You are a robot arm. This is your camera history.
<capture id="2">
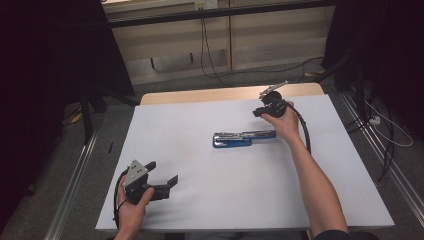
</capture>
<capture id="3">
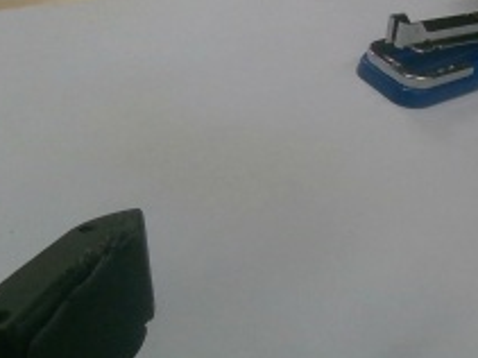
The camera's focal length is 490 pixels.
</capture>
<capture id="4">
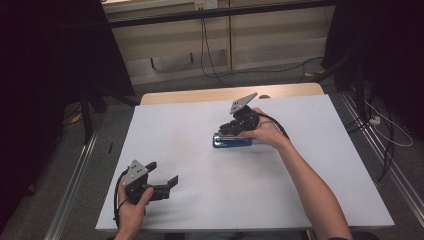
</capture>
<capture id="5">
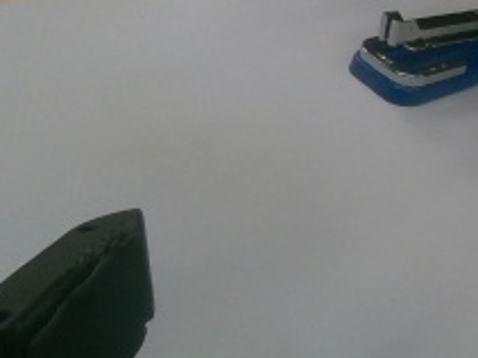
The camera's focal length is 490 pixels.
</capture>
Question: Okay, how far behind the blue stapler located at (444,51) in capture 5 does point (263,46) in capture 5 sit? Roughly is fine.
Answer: 0.05 m

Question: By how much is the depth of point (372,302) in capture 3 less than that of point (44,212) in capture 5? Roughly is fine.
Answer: 0.04 m

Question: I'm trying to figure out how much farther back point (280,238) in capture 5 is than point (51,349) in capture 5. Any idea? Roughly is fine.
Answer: 0.13 m

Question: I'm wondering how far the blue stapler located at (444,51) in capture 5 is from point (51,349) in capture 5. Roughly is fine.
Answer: 0.27 m

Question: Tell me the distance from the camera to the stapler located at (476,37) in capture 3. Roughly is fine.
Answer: 0.28 m

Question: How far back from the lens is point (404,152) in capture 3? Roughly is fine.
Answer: 0.24 m

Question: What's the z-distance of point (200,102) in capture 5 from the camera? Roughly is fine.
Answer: 0.28 m

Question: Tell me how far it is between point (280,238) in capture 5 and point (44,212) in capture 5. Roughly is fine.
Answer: 0.10 m

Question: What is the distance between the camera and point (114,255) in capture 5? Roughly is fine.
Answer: 0.08 m

